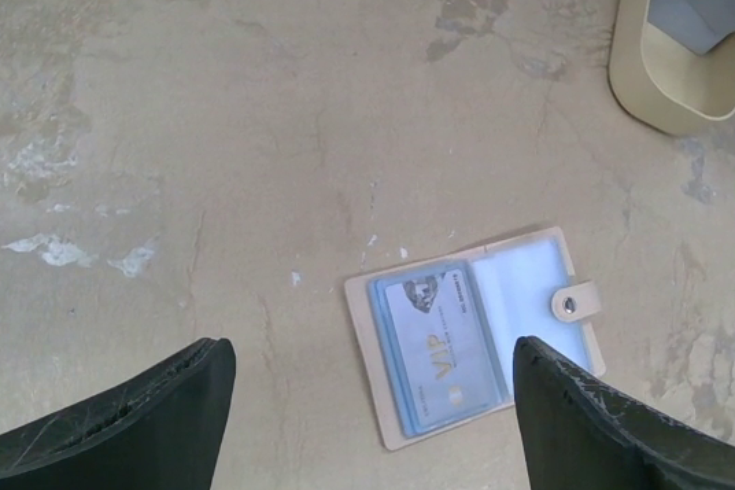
- Estimate the left/right move needed to align the gripper with the tan card holder at (529, 291). Answer in mm.
- 90 mm to the right, roughly.
- How far to go forward till I'm level with the light blue card at (436, 349)? Answer in mm.
- 118 mm from the fingertips.
- From the wrist camera, does the light blue card at (436, 349) show up left or right of the gripper?
- Right, I think.
- The tan card holder at (529, 291) — how far ahead of the fingertips along the approach axis? Answer in mm.
- About 155 mm.
